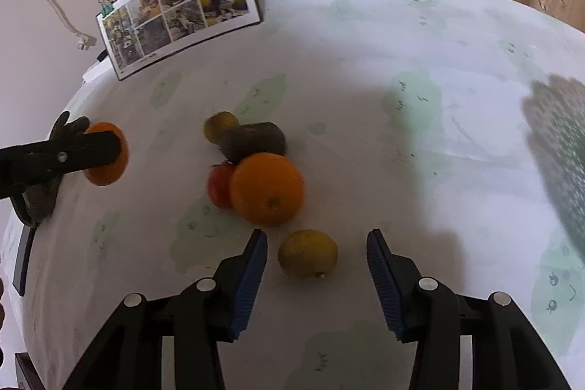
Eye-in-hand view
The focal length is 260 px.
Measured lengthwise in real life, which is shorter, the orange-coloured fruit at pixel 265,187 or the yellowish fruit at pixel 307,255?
The yellowish fruit.
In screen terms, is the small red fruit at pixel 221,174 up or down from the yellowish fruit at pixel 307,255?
Up.
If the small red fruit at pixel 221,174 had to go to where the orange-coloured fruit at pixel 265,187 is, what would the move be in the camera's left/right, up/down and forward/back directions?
Right by 3.1 centimeters / down by 0.6 centimeters / back by 2.3 centimeters.
